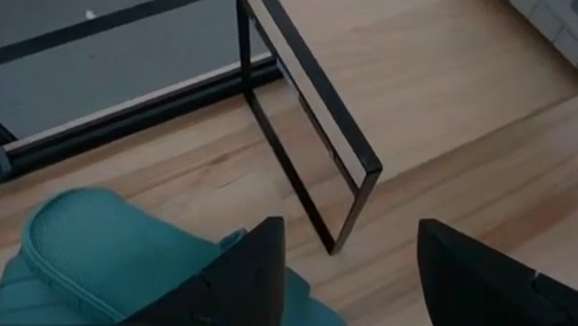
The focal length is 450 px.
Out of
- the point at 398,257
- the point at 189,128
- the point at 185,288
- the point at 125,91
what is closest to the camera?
the point at 185,288

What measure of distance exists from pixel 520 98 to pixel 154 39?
4.648 feet

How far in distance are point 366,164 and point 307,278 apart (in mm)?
181

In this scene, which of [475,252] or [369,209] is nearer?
[475,252]

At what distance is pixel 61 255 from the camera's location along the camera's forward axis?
324 mm

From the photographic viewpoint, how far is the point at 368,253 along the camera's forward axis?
419 millimetres

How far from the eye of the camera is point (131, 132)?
46.6cm

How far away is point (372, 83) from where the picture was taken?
33.2cm

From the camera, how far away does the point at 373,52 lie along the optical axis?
34.5cm

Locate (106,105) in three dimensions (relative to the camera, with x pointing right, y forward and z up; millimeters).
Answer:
(-569, 1421, 181)

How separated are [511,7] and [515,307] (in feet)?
1.24

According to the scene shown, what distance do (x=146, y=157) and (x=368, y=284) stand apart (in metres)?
0.25

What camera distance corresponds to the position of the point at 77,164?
45.0 cm

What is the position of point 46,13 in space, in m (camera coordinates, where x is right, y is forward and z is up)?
(-0.841, 1.578, 0.520)

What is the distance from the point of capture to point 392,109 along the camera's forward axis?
322 mm

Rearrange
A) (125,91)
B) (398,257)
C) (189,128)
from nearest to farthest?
(398,257) < (189,128) < (125,91)

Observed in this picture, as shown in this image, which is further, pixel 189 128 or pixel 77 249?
pixel 189 128

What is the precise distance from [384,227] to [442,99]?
15.3 centimetres

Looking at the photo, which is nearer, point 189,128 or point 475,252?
point 475,252

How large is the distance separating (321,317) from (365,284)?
62mm

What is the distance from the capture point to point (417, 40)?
1.154ft

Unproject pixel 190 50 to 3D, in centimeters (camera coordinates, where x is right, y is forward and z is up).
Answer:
(-33.1, 152.4, 38.2)

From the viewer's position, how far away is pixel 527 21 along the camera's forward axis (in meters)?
0.36
